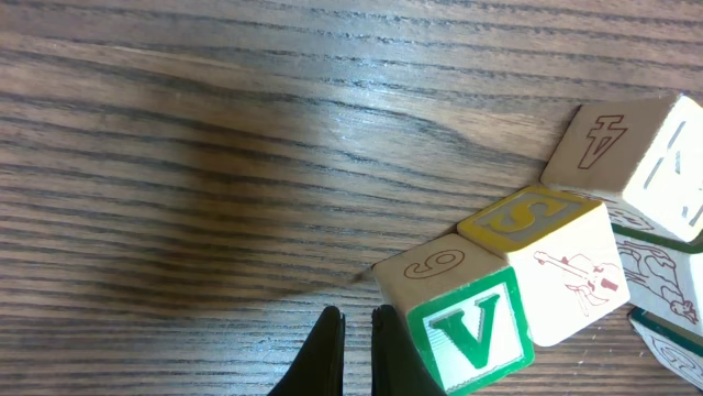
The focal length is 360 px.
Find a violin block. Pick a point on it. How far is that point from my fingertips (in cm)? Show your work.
Where the fingertips would meet: pixel (349, 325), depth ≈ 9.5 cm
Violin block: pixel (543, 229), depth ≈ 9.2 cm
Forward = object depth - fingertip depth = 9.2 - 9.5 = -0.3 cm
Right of the fingertips ≈ 5.0 cm
Down from the fingertips ≈ -2.6 cm
Total distance = sqrt(forward^2 + right^2 + down^2) = sqrt((-0.3)^2 + 5.0^2 + (-2.6)^2) = 5.6 cm
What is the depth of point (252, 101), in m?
0.096
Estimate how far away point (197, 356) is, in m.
0.105
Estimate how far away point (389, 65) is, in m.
0.102
